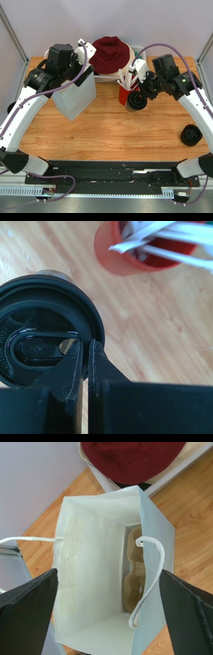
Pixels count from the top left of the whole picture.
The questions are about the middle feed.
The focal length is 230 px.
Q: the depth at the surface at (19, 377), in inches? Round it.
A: Roughly 6 in
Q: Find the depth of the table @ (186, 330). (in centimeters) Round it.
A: Roughly 46 cm
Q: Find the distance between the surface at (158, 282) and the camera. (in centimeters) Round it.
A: Roughly 43 cm
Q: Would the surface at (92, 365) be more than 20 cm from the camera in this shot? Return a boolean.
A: False
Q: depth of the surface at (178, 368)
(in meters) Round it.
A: Roughly 0.47 m
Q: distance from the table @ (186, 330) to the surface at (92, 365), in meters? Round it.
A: Roughly 0.40 m
